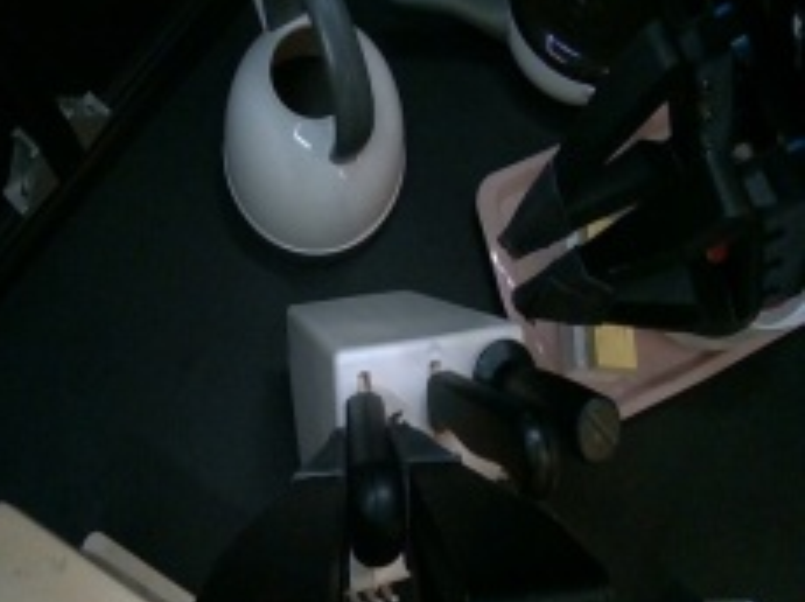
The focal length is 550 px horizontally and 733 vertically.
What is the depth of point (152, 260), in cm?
36.7
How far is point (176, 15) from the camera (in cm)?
38.4
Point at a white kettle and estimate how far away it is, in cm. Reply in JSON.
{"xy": [344, 131], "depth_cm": 29.7}
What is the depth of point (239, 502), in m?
0.334
